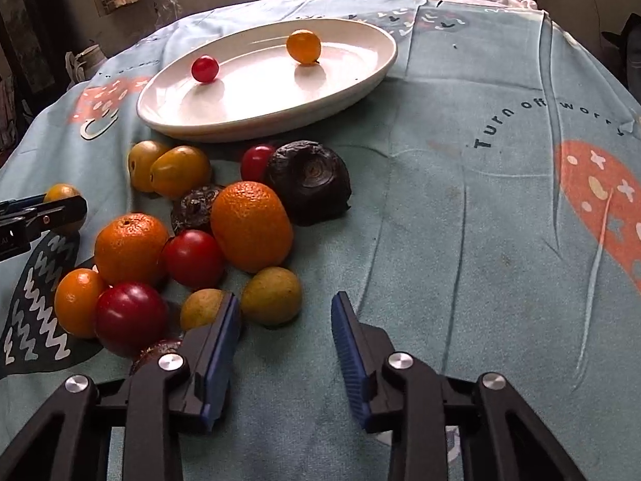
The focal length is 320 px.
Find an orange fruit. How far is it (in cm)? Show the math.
Position in the image: (248, 218)
Edge pixels: (218, 242), (284, 209)
Apparent span = √((284 - 218)² + (242 - 209)²) = 74 px
Real span ≈ 3.5 cm
Depth = focal length × real span / apparent span = 320 × 3.5 / 74 = 15.1 cm
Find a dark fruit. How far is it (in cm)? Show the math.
Position in the image: (309, 176)
Edge pixels: (285, 145), (335, 216)
Apparent span = √((335 - 285)² + (216 - 145)²) = 87 px
Real span ≈ 4.8 cm
Depth = focal length × real span / apparent span = 320 × 4.8 / 87 = 17.7 cm
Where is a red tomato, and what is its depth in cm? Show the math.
Position in the image: (193, 258)
Edge pixels: (166, 269), (221, 251)
Apparent span = √((221 - 166)² + (269 - 251)²) = 58 px
Real span ≈ 2.9 cm
Depth = focal length × real span / apparent span = 320 × 2.9 / 58 = 16.0 cm
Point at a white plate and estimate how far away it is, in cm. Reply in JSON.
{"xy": [259, 94], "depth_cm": 27.9}
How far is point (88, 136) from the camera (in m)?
0.328
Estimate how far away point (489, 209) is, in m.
0.146
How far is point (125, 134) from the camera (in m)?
0.285
